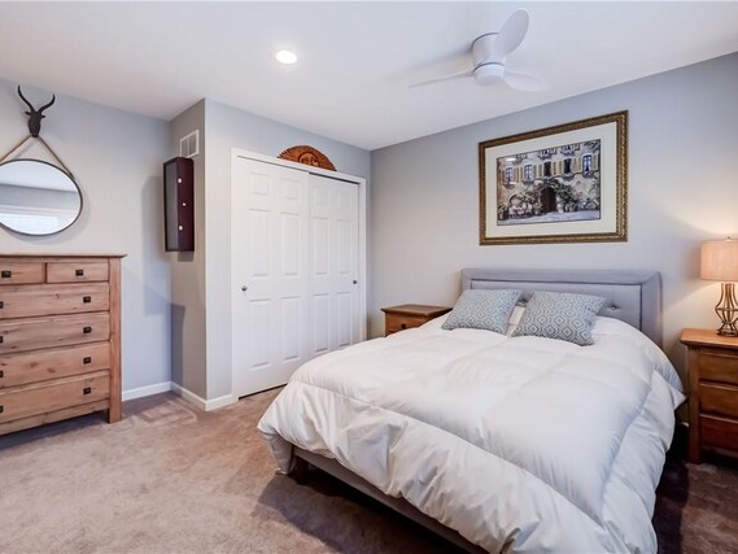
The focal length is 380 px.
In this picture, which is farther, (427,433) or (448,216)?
(448,216)

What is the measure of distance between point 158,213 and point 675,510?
414cm

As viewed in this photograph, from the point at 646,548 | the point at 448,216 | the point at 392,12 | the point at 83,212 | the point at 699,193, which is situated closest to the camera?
the point at 646,548

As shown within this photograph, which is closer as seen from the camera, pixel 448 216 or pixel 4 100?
pixel 4 100

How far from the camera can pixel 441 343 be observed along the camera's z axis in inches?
94.4

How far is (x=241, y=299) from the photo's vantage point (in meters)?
3.33

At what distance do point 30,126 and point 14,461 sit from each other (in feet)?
7.51

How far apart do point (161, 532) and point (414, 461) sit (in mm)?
1196

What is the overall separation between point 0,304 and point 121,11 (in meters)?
1.87

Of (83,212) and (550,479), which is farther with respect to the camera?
(83,212)

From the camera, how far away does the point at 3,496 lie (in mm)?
1950

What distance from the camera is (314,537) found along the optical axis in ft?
5.46

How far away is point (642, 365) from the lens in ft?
6.65

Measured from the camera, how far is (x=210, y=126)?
122 inches

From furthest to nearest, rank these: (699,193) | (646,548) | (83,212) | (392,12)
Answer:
(83,212) → (699,193) → (392,12) → (646,548)

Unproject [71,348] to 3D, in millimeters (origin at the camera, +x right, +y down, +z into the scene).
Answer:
(-2041, 491, 2655)

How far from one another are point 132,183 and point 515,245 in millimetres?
3415

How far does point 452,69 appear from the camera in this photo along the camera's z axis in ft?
8.58

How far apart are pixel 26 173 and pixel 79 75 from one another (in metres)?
0.82

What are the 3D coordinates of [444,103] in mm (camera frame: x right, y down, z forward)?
(623, -1437, 3179)

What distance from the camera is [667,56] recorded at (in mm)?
2474

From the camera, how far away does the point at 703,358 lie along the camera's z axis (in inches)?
87.6

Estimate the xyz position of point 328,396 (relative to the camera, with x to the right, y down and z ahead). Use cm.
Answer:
(-19, 56, 180)
